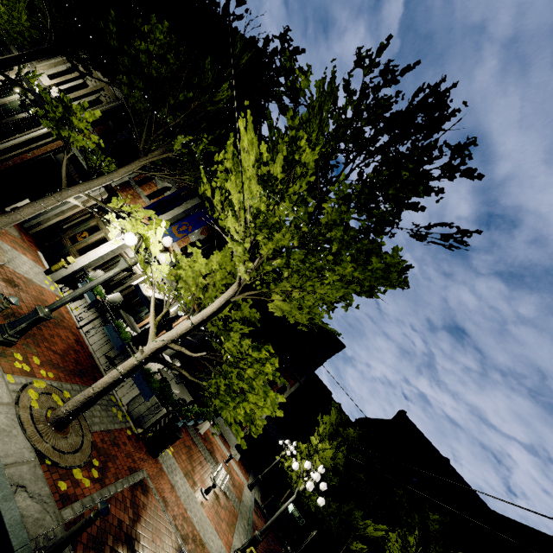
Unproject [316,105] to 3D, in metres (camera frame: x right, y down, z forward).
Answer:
(0.83, -3.52, 5.70)

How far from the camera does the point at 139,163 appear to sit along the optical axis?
8.31 m

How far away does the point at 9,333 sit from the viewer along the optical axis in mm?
5207

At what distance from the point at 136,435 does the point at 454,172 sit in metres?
10.0

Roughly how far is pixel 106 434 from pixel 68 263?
20.1 ft

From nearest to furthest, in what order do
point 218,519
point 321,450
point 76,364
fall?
point 76,364
point 218,519
point 321,450

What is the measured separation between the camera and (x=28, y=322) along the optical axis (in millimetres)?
5352

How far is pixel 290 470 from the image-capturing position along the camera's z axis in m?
17.1

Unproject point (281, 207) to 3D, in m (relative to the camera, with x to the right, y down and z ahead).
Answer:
(0.08, -1.10, 4.43)

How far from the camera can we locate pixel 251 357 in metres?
4.58

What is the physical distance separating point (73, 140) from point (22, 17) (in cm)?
665

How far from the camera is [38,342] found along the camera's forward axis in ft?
21.1

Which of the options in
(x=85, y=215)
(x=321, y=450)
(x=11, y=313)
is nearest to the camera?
(x=11, y=313)

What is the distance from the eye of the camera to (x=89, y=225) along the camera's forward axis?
36.4 feet

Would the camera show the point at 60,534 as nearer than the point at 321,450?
Yes

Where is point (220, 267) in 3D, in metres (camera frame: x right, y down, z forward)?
(-1.37, -0.22, 6.81)

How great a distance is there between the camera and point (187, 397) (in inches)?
691

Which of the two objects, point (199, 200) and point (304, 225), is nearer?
point (304, 225)

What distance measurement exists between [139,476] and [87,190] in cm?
763

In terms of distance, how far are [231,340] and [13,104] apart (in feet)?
57.2

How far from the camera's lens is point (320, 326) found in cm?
618

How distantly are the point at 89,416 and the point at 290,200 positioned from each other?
21.5ft

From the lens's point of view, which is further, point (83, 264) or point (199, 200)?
point (199, 200)
